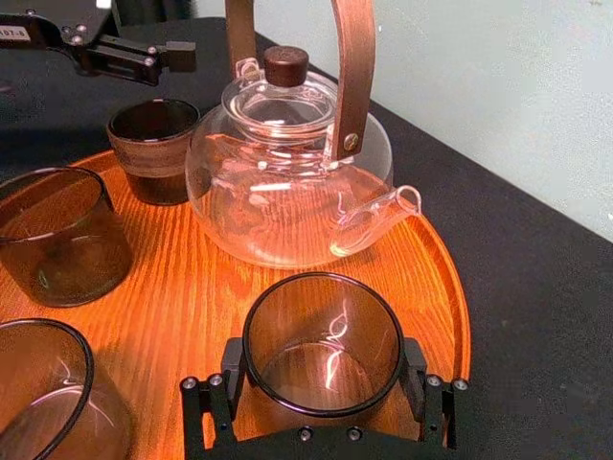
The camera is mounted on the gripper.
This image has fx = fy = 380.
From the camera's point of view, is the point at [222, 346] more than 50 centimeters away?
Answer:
no
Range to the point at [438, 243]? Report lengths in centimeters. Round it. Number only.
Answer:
26
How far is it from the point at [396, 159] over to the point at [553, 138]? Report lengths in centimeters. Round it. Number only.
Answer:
13
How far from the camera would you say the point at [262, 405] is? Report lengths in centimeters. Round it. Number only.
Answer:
16
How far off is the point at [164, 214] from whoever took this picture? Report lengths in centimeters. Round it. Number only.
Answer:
30
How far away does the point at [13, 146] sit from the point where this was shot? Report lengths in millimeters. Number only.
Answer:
373
